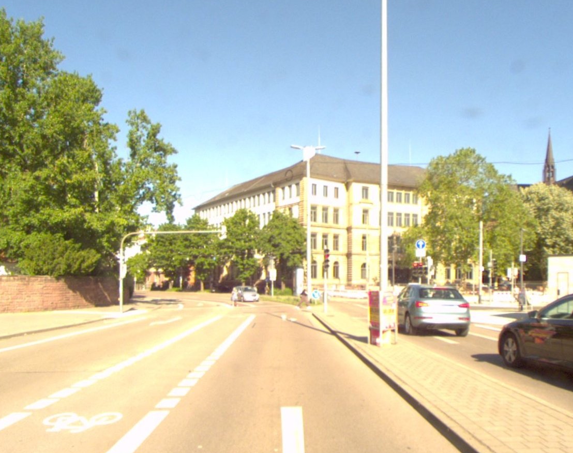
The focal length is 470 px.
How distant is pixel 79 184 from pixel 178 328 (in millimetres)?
17580

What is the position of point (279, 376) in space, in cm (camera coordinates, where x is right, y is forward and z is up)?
(-12, 850, -279)

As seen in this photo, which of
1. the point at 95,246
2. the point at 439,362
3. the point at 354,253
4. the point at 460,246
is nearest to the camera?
the point at 439,362

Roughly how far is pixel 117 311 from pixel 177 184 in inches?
498

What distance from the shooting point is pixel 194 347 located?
13.1 m

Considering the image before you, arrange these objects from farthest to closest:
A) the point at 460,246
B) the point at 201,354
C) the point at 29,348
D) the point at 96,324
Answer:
the point at 460,246
the point at 96,324
the point at 29,348
the point at 201,354

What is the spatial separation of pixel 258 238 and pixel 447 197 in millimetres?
30769

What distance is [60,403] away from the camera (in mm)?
6803

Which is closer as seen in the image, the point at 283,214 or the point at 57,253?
the point at 57,253

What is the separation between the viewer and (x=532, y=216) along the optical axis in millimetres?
63647

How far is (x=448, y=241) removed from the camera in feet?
206

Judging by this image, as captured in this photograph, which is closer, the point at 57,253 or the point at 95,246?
the point at 57,253

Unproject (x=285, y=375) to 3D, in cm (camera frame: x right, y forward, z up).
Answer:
(0, 856, -281)

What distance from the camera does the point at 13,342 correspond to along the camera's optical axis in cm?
1517

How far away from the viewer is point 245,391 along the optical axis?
7.34 metres

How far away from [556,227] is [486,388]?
68772 millimetres

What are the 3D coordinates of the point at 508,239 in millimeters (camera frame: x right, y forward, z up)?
(29047, 62201, -1996)

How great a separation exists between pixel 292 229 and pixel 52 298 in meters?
41.9

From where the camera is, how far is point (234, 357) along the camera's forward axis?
430 inches

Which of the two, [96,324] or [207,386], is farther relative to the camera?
[96,324]

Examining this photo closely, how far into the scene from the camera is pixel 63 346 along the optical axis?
14.0m

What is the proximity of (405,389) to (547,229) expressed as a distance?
216 ft

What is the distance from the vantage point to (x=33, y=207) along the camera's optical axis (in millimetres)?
32256
